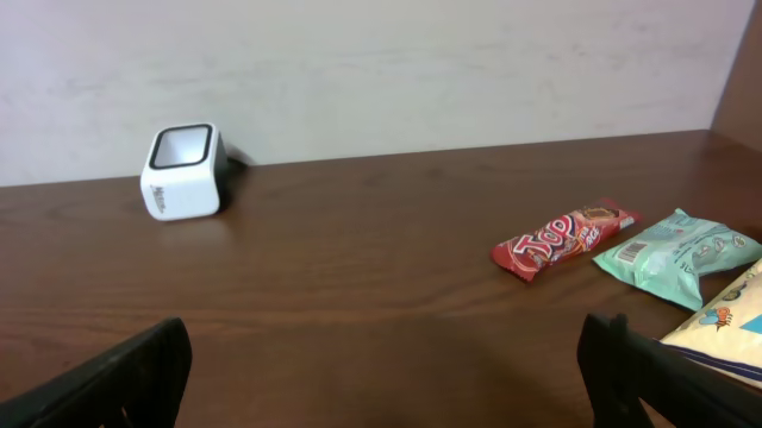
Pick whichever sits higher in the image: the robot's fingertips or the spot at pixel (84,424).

the robot's fingertips

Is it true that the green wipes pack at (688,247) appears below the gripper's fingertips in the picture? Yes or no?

no

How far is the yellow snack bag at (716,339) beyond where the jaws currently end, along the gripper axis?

approx. 12.7 centimetres

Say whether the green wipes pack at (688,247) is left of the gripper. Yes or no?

no

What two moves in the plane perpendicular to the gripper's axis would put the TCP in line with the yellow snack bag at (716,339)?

right 22.5 centimetres, then down 11.2 centimetres

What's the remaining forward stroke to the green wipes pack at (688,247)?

approx. 21.4 centimetres

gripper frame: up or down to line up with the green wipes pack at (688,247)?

down

